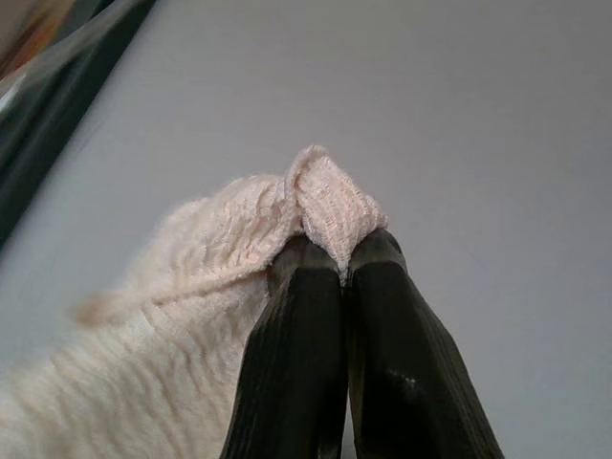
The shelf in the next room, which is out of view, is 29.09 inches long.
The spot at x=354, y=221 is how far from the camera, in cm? The spot at x=354, y=221 is at a depth of 8.4 cm.
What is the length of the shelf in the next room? 29.09 inches
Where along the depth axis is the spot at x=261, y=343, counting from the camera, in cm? The distance between the lens and the spot at x=261, y=343 is 6.3 cm.
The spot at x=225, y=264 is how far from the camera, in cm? The depth at the spot at x=225, y=264 is 10.0 cm.
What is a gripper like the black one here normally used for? Grasping and holding objects
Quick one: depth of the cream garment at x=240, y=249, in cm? The estimated depth of the cream garment at x=240, y=249 from the camera is 10.3 cm.
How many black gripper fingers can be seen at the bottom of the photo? Two
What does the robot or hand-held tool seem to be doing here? Picking up or handling fabric
